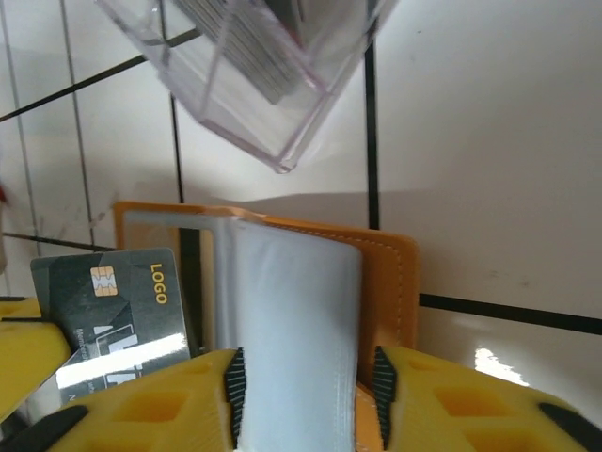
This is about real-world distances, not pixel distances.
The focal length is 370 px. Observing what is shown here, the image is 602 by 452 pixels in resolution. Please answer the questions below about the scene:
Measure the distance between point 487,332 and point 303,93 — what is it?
9.4cm

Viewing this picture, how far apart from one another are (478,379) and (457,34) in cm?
8.4

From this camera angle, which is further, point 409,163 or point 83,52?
point 83,52

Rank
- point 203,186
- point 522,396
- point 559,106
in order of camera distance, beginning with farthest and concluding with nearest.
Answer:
1. point 203,186
2. point 559,106
3. point 522,396

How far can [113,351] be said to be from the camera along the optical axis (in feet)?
0.457

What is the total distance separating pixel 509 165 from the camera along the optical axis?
0.306ft

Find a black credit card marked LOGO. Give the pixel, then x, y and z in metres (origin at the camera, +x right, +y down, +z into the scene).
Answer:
(114, 315), at (-0.069, 0.032, 0.137)

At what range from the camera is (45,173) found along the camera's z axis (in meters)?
0.272

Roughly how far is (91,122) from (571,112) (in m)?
0.233

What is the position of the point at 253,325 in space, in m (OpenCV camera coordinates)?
(-0.017, 0.034, 0.134)

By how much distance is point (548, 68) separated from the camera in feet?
0.281

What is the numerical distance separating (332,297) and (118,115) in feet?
0.531

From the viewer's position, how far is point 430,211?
0.351 feet

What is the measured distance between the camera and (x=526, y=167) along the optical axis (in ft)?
0.299

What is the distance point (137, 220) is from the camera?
0.169 metres

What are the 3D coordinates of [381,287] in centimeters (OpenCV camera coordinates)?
(2.4, 1.7, 11.0)

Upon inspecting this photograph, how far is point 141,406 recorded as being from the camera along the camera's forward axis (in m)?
0.070

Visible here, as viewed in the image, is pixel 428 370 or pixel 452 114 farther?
pixel 452 114
